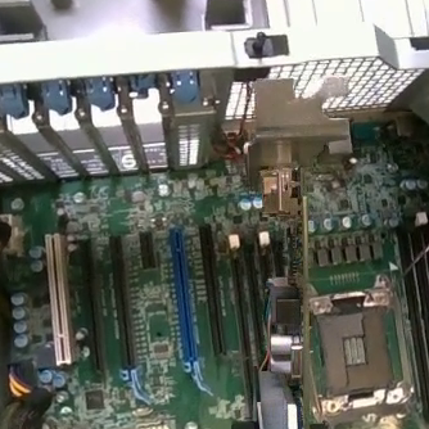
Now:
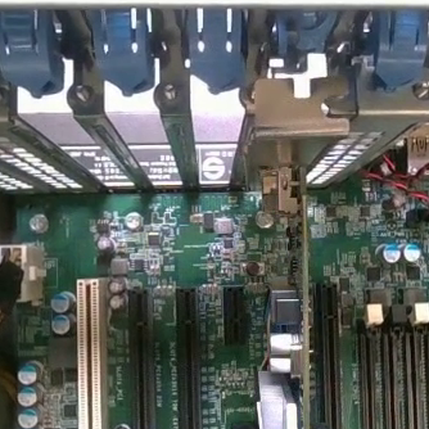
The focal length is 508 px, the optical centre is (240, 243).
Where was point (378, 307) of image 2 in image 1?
[235, 236]
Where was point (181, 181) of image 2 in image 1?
[108, 170]
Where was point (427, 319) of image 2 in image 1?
[267, 242]
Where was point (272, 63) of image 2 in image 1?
[131, 95]
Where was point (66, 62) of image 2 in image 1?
[30, 102]
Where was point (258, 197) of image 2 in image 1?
[159, 176]
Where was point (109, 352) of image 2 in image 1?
[69, 282]
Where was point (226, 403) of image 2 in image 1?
[148, 309]
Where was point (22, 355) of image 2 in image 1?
[12, 289]
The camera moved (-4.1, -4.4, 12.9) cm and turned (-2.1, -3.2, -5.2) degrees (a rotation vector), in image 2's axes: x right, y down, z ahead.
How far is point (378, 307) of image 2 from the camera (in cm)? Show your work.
In image 1: (235, 236)
Lens distortion: small
Corrected for the turn = (235, 236) rotated by (2.1, 3.2, 5.2) degrees = (265, 218)
Parallax in x = 265 - 378 = -113 px
Pixels from centre = 265 - 240 = 25 px
Depth = (focal length * move right - pixels from centre * move ahead) / parallax = (508 * (-4.1) - 25 * 12.9) / (-113) = (-2082.8 - 322.5) / (-113) = -2405.3 / (-113) = 21.3 cm
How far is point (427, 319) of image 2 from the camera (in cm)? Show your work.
In image 1: (267, 242)
Lens distortion: small
Corrected for the turn = (267, 242) rotated by (2.1, 3.2, 5.2) degrees = (296, 227)
Parallax in x = 296 - 427 = -131 px
Pixels from centre = 296 - 240 = 56 px
Depth = (focal length * move right - pixels from centre * move ahead) / parallax = (508 * (-4.1) - 56 * 12.9) / (-131) = (-2082.8 - 722.4) / (-131) = -2805.2 / (-131) = 21.4 cm
